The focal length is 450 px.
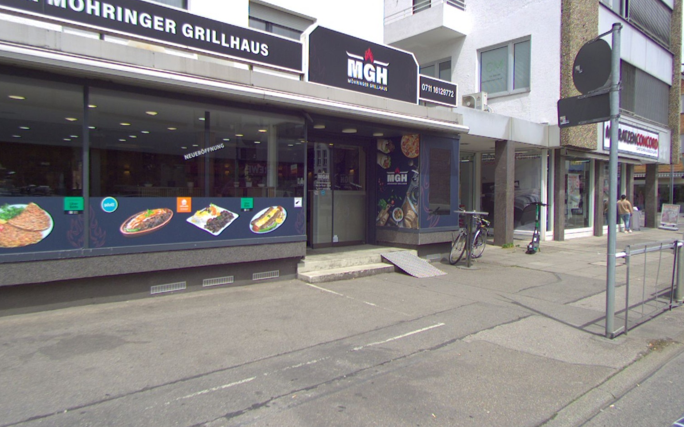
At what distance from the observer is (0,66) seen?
464 cm

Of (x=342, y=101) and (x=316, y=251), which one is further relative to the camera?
(x=316, y=251)

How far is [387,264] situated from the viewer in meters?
8.43

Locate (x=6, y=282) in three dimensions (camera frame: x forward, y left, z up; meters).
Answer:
(4.79, 3.64, -0.73)

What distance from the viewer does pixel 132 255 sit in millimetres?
5634

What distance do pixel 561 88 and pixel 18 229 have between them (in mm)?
14079

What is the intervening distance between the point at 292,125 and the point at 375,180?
2.52 metres

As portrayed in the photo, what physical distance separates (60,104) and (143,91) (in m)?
1.92

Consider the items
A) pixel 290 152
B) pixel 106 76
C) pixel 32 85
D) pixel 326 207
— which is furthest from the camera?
pixel 290 152

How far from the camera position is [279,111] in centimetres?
692

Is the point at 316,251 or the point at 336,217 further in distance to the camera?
the point at 336,217

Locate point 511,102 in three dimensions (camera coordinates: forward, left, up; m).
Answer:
(15.02, -5.56, 3.54)

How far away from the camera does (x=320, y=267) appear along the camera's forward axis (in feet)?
25.4

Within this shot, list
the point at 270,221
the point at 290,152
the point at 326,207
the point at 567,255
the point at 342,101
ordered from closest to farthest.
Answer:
the point at 270,221 < the point at 342,101 < the point at 326,207 < the point at 567,255 < the point at 290,152

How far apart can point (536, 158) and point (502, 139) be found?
280cm

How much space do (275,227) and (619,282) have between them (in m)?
5.95

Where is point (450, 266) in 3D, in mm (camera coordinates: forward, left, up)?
(9083, -2150, -1005)

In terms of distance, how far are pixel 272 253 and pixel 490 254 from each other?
5985mm

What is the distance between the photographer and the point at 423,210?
9.42 metres

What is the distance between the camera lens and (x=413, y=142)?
31.0ft

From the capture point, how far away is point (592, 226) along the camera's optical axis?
16.7 meters

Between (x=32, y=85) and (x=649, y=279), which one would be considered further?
(x=649, y=279)

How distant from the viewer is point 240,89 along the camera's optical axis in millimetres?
6102
